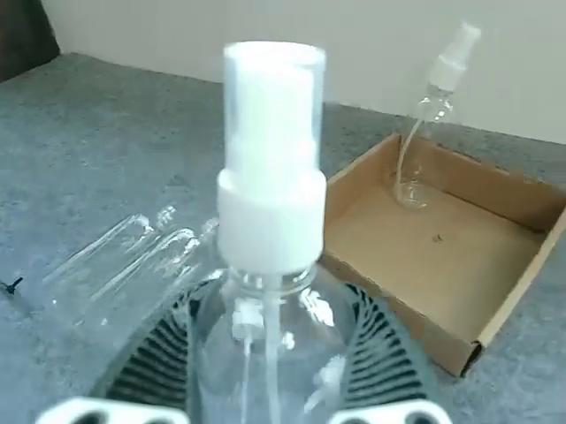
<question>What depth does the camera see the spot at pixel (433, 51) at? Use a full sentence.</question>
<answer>The image puts the spot at pixel (433, 51) at a depth of 41.0 centimeters.</answer>
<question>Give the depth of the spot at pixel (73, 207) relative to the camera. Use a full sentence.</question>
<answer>The image puts the spot at pixel (73, 207) at a depth of 37.9 centimeters.</answer>
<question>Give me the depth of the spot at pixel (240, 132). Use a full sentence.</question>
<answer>Along the camera's viewing axis, the spot at pixel (240, 132) is 8.3 centimeters out.</answer>
